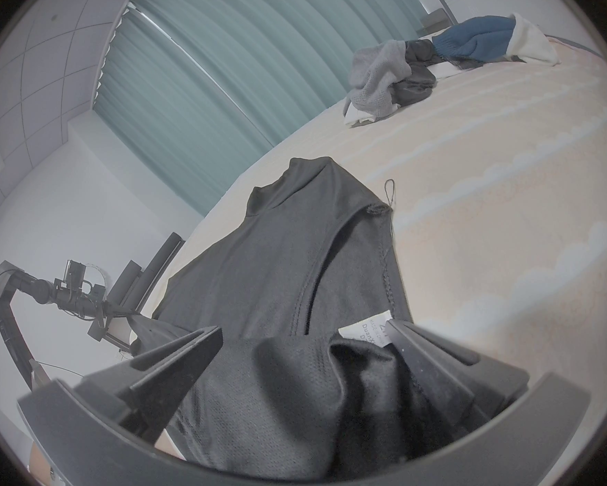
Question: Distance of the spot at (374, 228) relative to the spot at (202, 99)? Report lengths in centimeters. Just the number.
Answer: 195.6

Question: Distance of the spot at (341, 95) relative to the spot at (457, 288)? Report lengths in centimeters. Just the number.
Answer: 153.7

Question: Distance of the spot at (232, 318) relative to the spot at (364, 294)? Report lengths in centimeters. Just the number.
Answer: 13.0

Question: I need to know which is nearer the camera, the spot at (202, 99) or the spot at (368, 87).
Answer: spot at (368, 87)

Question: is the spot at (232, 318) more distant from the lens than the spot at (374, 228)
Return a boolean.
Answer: True

